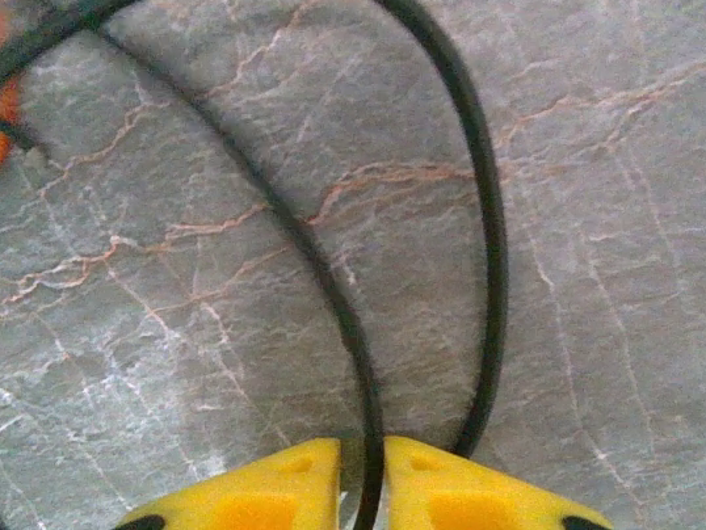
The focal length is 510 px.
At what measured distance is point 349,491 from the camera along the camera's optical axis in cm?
9.4

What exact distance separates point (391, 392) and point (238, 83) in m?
0.06

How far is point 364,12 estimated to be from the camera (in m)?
0.07

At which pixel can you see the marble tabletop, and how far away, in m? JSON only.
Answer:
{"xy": [620, 286], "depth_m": 0.081}

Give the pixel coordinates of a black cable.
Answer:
[488,183]

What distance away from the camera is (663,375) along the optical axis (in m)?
0.08

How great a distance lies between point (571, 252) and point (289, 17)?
55mm

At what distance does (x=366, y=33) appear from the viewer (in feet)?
0.24

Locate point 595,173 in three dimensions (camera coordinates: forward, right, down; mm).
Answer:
(77, 37, -14)

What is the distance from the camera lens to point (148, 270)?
0.09 m

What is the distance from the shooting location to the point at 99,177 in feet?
0.27

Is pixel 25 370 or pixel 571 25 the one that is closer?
pixel 571 25

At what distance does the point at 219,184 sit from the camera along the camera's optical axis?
81 millimetres

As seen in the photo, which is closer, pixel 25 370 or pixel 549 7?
pixel 549 7

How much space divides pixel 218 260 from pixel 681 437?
8.5 cm

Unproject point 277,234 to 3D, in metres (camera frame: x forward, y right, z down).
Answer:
(0.083, -0.012, -0.005)

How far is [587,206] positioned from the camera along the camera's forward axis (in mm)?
78
